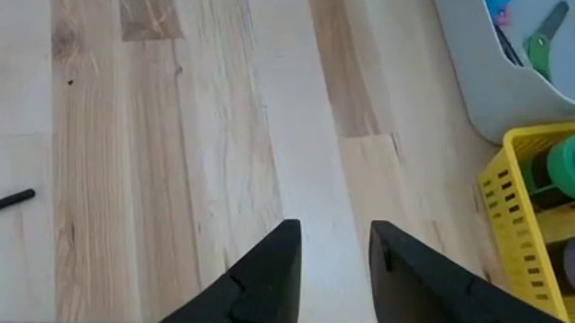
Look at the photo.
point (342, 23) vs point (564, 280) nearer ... point (564, 280)
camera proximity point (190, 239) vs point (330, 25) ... point (190, 239)
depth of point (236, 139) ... 0.283m
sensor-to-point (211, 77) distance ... 0.294m
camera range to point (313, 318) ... 0.255m
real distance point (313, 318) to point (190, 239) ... 0.085m
